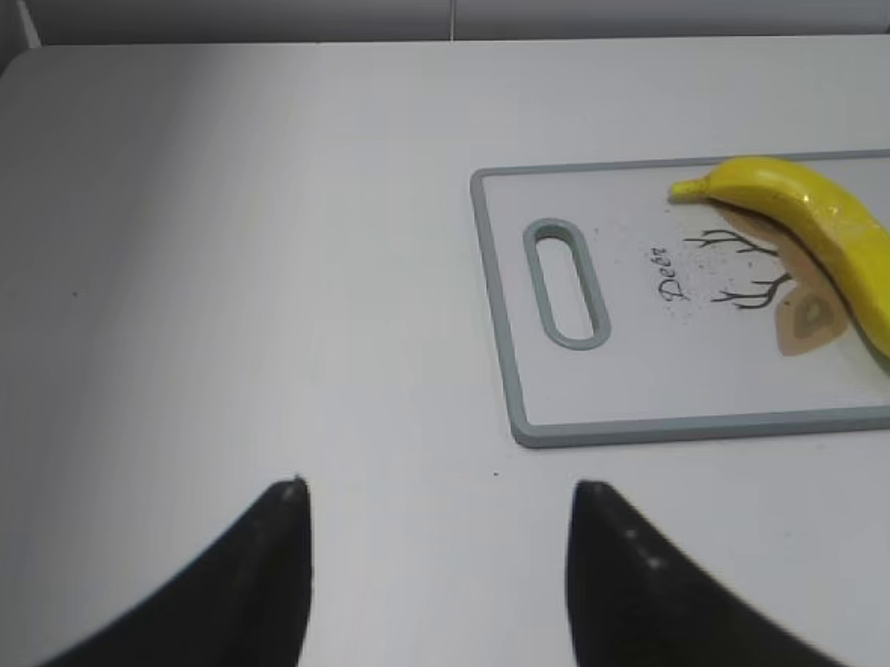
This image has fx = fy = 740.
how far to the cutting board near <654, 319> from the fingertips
approximately 34.9 cm
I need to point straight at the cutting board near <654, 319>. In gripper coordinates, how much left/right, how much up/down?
right: 13.2 cm and down: 7.0 cm
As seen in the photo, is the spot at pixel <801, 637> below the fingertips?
yes
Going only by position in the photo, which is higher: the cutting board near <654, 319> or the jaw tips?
the cutting board near <654, 319>
